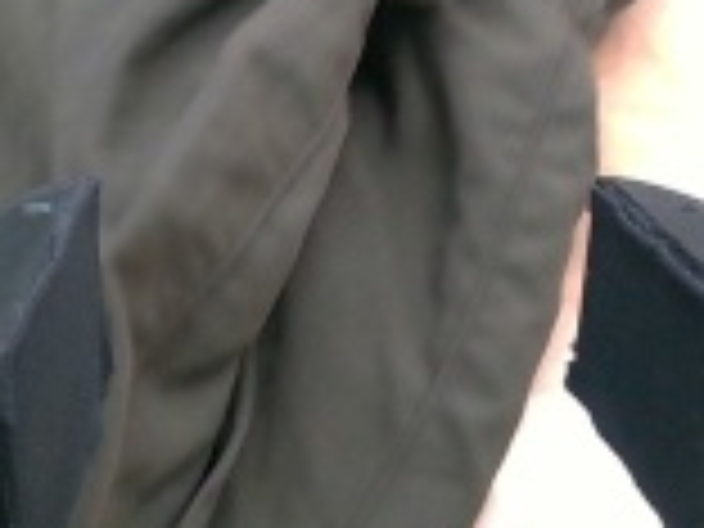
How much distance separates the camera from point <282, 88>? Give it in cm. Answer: 14.4 centimeters.
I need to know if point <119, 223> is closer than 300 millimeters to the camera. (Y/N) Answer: Y.
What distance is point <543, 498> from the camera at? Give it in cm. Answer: 15.3 centimeters.
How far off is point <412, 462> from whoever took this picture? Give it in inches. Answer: 5.9 inches.
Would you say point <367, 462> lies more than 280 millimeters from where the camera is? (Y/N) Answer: N.
